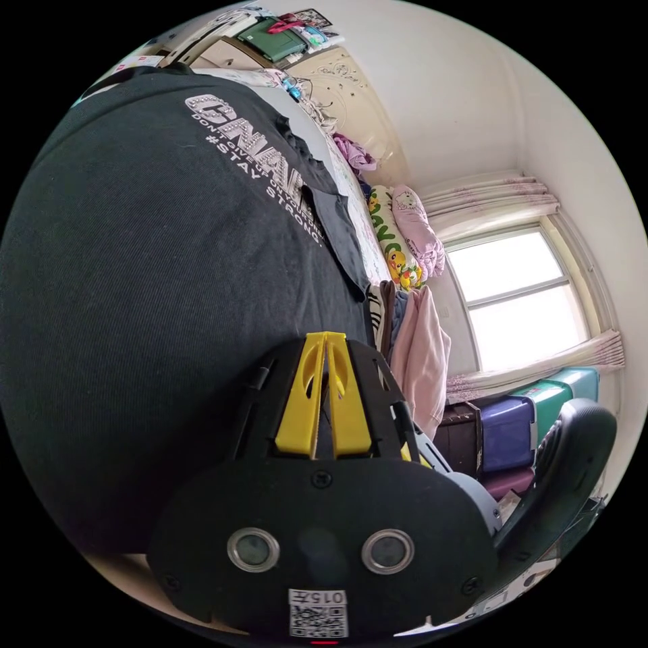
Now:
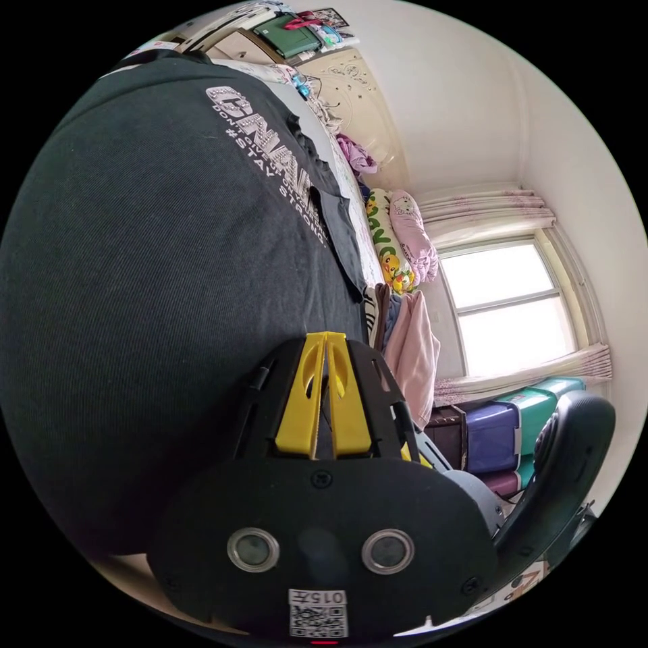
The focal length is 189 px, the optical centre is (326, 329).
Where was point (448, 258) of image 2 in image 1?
[455, 251]
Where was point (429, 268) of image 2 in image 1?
[436, 263]
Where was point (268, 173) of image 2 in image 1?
[254, 175]
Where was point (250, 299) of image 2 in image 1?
[230, 305]
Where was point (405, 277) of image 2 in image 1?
[412, 273]
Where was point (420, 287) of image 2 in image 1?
[428, 282]
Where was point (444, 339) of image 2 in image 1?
[455, 334]
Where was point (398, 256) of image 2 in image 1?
[404, 251]
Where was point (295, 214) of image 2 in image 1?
[285, 215]
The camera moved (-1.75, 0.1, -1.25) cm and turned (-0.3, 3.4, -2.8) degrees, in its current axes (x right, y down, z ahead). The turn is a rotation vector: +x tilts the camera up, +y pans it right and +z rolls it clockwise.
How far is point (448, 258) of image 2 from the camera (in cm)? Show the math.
Same point in image 1: (455, 251)
Lens distortion: too large to triangulate
Depth: about 202.3 cm
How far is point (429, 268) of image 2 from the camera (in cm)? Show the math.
Same point in image 1: (436, 263)
Lens distortion: too large to triangulate
Depth: about 149.1 cm
